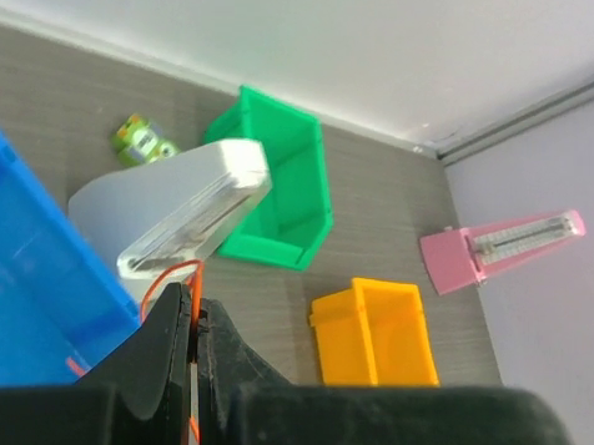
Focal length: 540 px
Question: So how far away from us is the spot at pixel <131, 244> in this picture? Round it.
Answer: Approx. 16 inches.

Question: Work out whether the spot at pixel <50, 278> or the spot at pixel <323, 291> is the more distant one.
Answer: The spot at pixel <323, 291>.

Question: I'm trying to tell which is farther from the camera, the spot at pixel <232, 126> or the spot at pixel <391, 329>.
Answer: The spot at pixel <391, 329>.

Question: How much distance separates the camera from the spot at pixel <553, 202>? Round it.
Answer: Approx. 37 inches.

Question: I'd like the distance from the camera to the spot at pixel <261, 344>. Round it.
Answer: Approx. 23 inches.

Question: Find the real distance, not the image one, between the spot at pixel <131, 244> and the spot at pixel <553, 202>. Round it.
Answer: Approx. 30 inches.

